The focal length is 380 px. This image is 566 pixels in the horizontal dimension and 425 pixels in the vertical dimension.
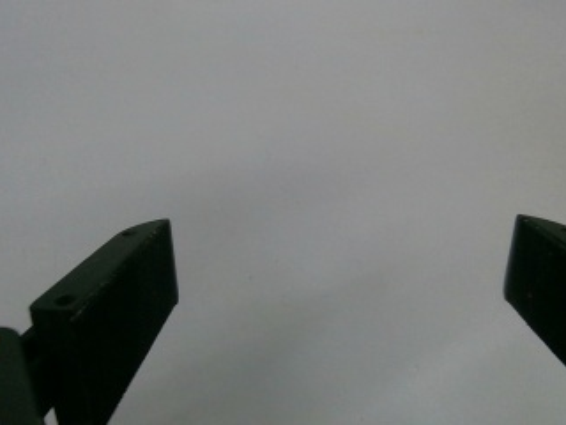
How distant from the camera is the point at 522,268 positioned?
0.292 ft

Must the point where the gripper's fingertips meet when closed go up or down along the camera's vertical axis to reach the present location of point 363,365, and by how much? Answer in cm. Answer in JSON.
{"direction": "down", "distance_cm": 4.9}

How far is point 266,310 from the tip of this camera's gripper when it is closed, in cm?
5.1

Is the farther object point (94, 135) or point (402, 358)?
point (94, 135)

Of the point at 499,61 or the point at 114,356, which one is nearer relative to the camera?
the point at 114,356

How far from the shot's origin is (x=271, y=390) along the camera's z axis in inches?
5.10

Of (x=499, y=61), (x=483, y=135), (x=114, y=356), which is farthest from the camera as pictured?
(x=499, y=61)

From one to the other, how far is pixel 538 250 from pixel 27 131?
22.0 centimetres

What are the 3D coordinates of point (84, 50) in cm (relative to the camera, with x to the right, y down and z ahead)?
(-12.4, -10.1, 24.2)

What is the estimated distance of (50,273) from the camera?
14.9 cm

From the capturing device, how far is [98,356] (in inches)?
2.69

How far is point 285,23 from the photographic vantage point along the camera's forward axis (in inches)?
11.32

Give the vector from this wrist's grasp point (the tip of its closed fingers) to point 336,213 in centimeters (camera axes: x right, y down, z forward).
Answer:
(1.0, -0.6, 6.6)

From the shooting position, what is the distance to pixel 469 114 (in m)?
0.236

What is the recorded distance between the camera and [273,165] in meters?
0.194

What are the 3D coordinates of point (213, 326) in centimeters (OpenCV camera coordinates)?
(-2.5, 4.2, 14.1)

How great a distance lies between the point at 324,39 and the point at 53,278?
231mm

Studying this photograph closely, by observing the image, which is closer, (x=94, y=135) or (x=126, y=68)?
(x=94, y=135)

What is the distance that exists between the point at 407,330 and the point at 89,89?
0.682ft

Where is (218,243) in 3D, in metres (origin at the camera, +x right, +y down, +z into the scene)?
(-0.027, 0.013, 0.163)

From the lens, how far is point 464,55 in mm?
284

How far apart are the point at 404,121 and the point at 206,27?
156 millimetres

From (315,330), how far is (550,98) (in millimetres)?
242

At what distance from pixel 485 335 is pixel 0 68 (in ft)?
0.934

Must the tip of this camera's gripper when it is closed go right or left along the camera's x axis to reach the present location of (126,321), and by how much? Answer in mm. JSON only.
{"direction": "left", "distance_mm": 46}

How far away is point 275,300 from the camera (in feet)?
0.490

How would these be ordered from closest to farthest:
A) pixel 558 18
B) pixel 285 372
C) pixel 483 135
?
1. pixel 285 372
2. pixel 483 135
3. pixel 558 18
